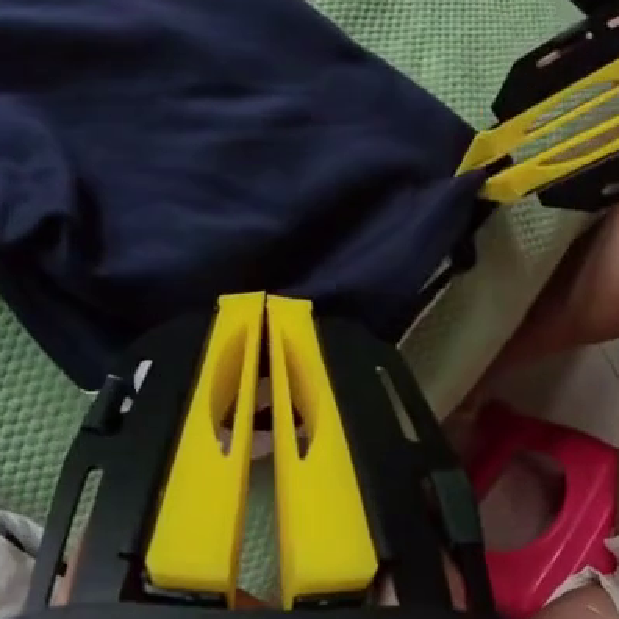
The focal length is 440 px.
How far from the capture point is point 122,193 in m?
0.200

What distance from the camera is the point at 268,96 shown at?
224 millimetres

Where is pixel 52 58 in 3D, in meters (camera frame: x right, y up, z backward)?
(-0.135, 0.137, -0.189)

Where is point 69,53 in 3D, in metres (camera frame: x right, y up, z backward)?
(-0.126, 0.140, -0.192)

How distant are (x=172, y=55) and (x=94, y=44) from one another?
0.143 feet

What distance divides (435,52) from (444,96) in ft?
0.124

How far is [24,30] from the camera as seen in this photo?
17.7cm

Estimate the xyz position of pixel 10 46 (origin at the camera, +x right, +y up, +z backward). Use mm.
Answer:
(-158, 145, -178)

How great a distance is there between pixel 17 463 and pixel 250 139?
0.204m

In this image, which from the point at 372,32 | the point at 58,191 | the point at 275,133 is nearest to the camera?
the point at 58,191

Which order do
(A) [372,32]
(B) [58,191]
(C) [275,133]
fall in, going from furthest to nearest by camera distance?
(A) [372,32] > (C) [275,133] > (B) [58,191]

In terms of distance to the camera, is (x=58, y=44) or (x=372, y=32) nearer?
(x=58, y=44)

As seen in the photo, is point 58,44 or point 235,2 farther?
point 235,2

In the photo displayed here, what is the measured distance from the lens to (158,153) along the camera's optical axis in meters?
0.208

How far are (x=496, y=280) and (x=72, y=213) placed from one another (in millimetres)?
257

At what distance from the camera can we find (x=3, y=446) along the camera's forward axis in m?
0.180

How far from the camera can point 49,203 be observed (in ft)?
0.582

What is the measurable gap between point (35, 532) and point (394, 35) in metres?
0.382

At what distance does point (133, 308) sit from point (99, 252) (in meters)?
0.031

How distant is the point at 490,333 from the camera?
0.960 ft

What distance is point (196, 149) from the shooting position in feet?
0.689

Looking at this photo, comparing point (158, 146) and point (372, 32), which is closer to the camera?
point (158, 146)

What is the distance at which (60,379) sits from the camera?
19.4 cm
